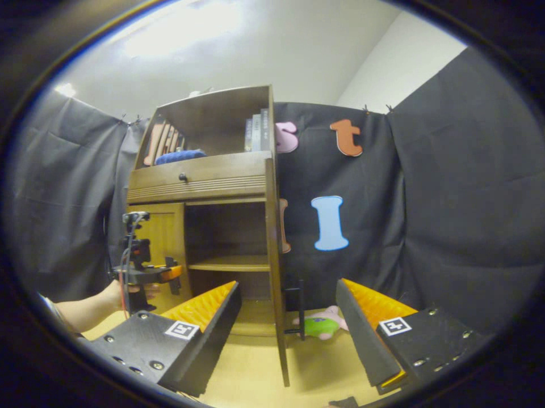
Checking: how far is the shoe cabinet at pixel (206, 175) from my camera right now?
Answer: 0.526 metres
Do you think the spot at (309, 132) or the spot at (370, 223) is closer to the camera?
Answer: The spot at (370, 223)
Estimate the distance from the camera to the spot at (216, 233).
Answer: 0.857 metres
how about the spot at (246, 114), is it farther than 2 metres from the camera
Return a boolean.
Answer: False
Could you figure out which of the spot at (245, 181) and the spot at (416, 156) is farther away?
Answer: The spot at (416, 156)
How far into the scene is the spot at (332, 136), counting from the camera?
Answer: 0.973 metres
